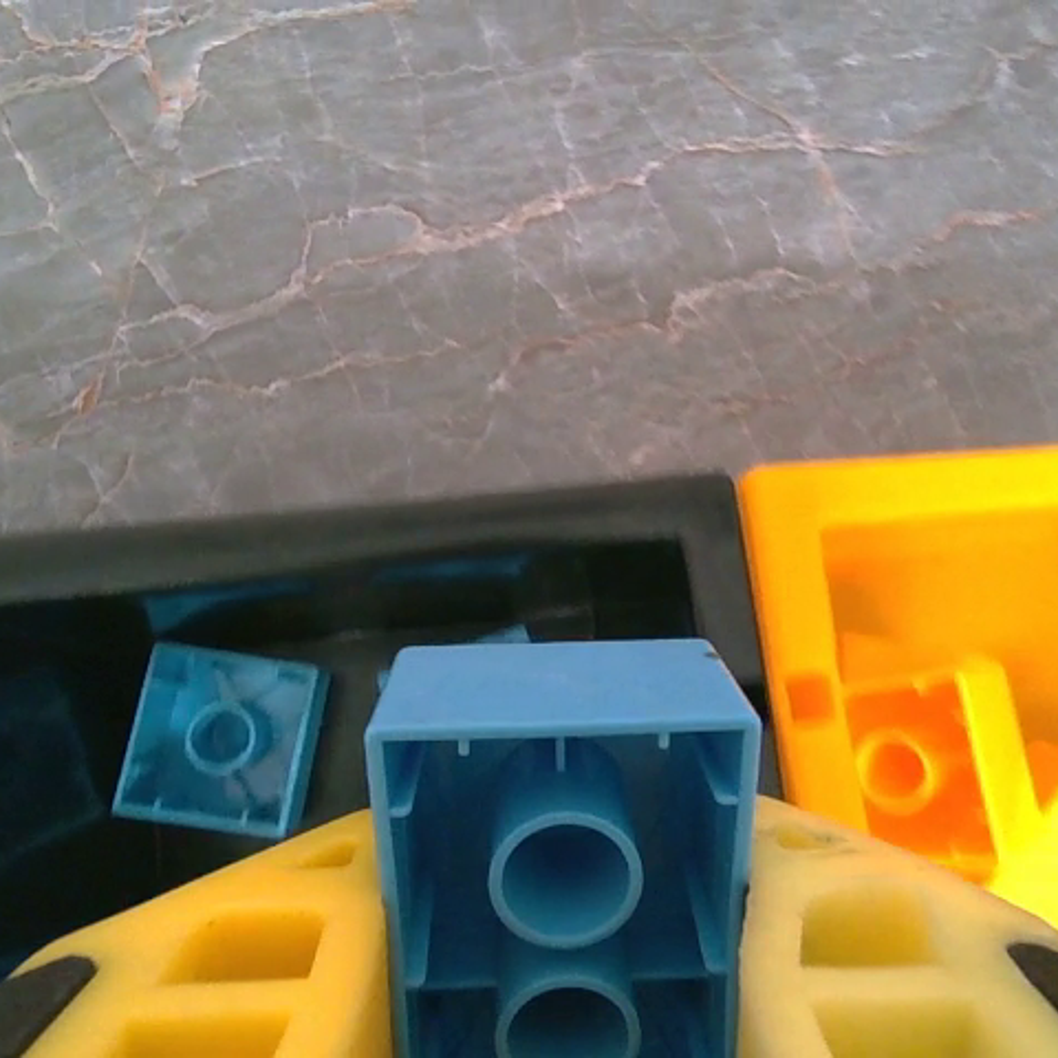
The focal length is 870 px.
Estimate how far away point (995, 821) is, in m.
0.153
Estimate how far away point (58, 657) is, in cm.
14.5
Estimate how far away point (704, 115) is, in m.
0.235
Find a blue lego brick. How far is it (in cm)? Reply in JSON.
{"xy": [563, 787], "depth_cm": 7.1}
